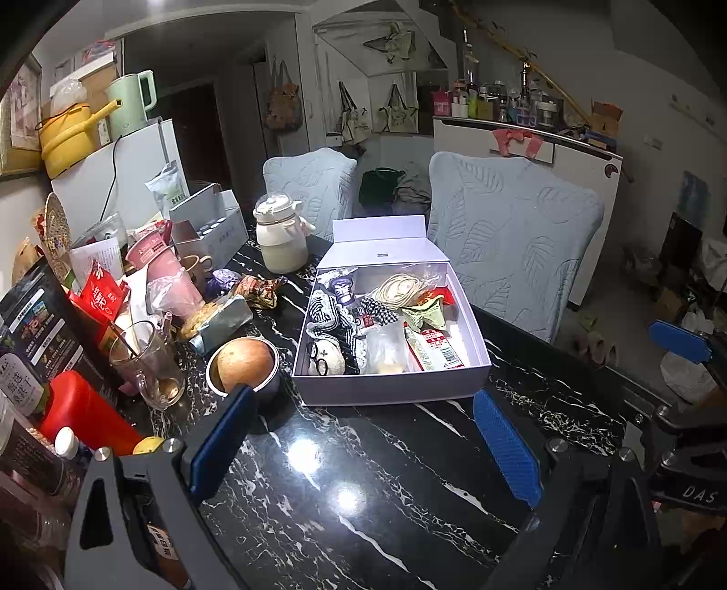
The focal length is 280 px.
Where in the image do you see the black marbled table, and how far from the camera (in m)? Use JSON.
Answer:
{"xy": [364, 499], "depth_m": 0.229}

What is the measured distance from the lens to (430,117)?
211.8 cm

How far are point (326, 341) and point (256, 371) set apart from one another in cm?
8.9

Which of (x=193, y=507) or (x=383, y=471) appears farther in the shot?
(x=383, y=471)

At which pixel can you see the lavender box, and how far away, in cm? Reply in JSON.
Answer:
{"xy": [391, 393], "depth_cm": 30.2}

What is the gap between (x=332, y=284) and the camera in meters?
0.41

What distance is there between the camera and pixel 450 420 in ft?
0.95

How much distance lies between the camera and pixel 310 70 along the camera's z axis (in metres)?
1.41

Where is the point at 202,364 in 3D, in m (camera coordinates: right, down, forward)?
(-0.254, 0.091, 0.384)

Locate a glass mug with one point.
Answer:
[150,363]

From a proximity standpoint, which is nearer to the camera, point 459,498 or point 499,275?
point 459,498

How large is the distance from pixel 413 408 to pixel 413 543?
0.522ft

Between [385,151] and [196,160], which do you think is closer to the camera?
[385,151]

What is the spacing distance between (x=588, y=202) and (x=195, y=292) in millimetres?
803

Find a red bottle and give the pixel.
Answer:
(87,415)

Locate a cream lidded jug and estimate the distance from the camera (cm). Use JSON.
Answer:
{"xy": [282, 241], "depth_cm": 50.3}

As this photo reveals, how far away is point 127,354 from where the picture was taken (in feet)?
0.97

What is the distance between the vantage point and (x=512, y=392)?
1.003 ft

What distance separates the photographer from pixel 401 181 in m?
2.04

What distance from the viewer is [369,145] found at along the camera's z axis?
2059 mm

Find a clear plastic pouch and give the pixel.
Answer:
(386,347)

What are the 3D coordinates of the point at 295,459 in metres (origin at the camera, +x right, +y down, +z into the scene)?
(-0.074, 0.168, 0.269)

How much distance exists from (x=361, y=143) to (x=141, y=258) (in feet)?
6.83
